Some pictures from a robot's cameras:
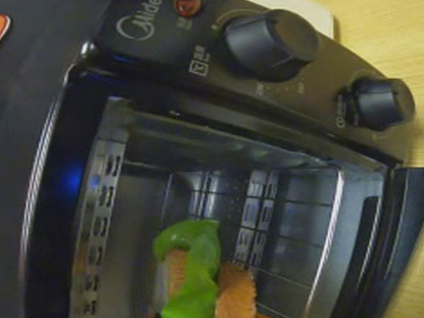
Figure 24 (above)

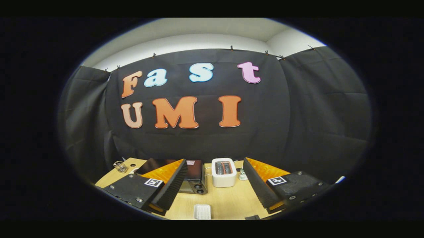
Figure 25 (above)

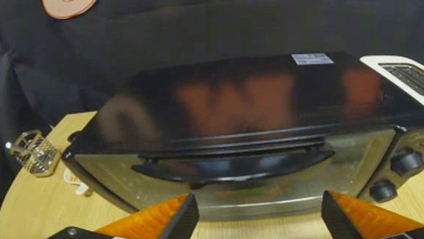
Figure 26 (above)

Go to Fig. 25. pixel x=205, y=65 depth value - 0.74 m
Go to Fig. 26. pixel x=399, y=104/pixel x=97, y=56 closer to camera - pixel x=399, y=104
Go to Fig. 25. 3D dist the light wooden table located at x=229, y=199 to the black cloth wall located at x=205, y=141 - 0.51 m
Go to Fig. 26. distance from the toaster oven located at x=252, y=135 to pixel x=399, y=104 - 0.14 m
